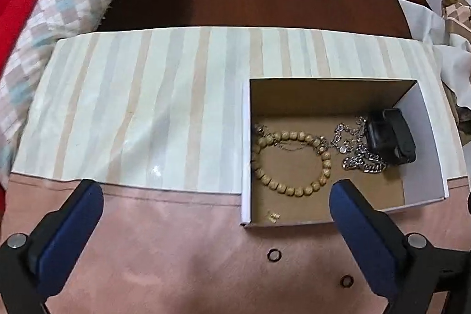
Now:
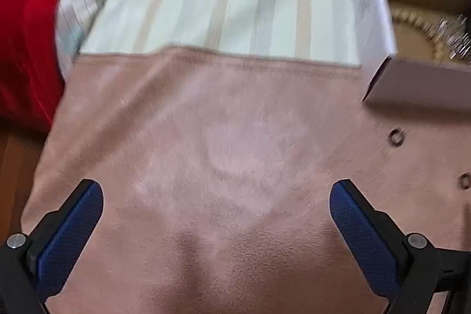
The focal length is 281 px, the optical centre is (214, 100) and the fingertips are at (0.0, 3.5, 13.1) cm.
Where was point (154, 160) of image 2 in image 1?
[81, 273]
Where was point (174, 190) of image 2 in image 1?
[98, 296]
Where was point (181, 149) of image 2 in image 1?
[100, 265]
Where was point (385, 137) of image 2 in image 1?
[264, 255]
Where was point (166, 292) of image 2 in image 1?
out of view
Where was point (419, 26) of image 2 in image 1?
[309, 142]
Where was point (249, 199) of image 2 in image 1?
[153, 304]
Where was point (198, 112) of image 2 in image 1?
[108, 237]
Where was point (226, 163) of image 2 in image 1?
[134, 277]
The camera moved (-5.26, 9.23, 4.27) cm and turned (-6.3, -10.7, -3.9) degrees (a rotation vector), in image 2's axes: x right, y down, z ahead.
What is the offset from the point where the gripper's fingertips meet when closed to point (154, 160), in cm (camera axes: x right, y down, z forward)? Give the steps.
In image 1: (81, 273)
Lens distortion: too large to triangulate
Depth ~ 21.6 cm
Right of the camera ~ -4.8 cm
Down from the camera ~ 4.8 cm
From the fingertips = (right, down, depth) - fingertips = (-4.8, 4.8, 21.6) - (0.0, 3.5, 13.1) = (-4.8, 1.3, 8.5) cm
Is that point where the fingertips would close? no
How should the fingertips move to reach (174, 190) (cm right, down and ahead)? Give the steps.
In image 1: (98, 296)
Lens distortion: too large to triangulate
Depth ~ 20.4 cm
Right of the camera ~ -3.1 cm
Down from the camera ~ 6.8 cm
From the fingertips = (right, down, depth) - fingertips = (-3.1, 6.8, 20.4) - (0.0, 3.5, 13.1) = (-3.1, 3.3, 7.3) cm
Is that point where the fingertips would close? no
